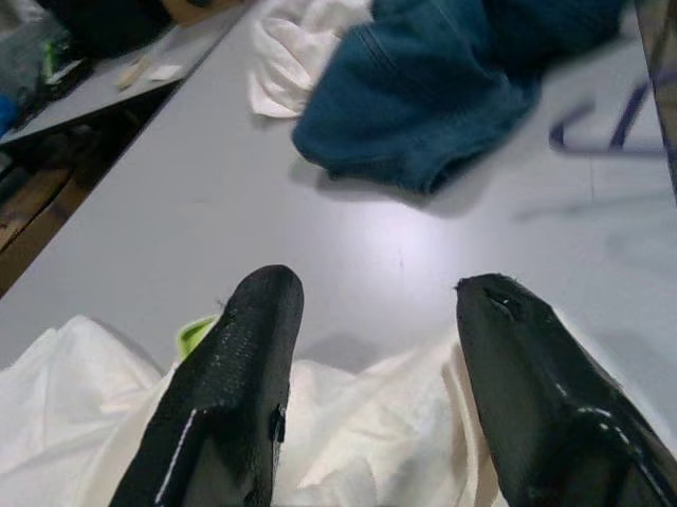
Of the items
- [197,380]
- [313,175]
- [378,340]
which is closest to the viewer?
[197,380]

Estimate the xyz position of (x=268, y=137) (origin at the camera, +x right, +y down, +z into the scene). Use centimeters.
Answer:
(-8.8, -14.3, 51.5)

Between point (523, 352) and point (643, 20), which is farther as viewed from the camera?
point (643, 20)

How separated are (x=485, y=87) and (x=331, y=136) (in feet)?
0.428

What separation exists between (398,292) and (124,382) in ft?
0.741

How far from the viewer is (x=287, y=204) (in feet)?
1.351

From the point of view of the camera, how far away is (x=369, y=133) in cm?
36.2

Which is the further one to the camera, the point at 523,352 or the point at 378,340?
the point at 378,340

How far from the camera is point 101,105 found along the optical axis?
971mm

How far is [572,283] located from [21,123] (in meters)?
1.480

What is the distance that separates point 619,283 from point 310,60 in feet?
1.364

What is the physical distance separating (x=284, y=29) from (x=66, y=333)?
42.7 cm

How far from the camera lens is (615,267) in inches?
9.54

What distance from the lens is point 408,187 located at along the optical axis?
33.3 cm

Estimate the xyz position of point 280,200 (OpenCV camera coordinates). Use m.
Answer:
(-0.059, -0.055, 0.421)

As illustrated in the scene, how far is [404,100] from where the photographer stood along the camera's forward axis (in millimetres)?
352

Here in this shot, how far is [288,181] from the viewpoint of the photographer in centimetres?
43.7

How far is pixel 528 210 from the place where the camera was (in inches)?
11.43

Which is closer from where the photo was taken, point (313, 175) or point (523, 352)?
point (523, 352)

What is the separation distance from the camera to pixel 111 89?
3.341ft

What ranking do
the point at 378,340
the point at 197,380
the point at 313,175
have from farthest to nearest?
the point at 313,175 → the point at 378,340 → the point at 197,380

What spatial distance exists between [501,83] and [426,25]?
0.244 ft

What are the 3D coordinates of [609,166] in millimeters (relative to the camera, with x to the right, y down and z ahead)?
(182, -61, 285)
